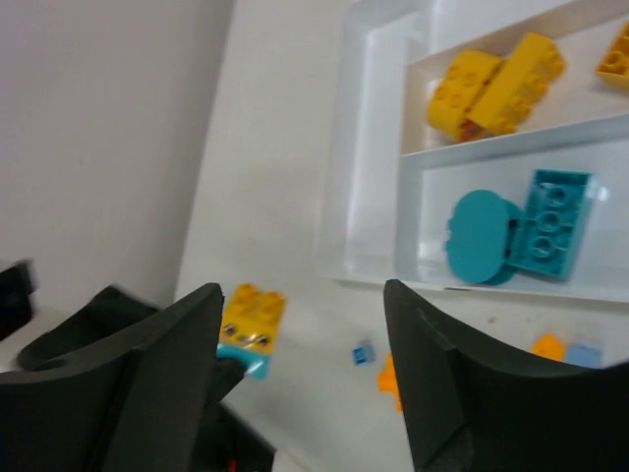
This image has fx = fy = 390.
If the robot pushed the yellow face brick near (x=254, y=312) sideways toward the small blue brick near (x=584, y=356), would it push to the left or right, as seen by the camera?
right
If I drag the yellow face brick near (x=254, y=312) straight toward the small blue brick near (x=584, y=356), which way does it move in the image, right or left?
right
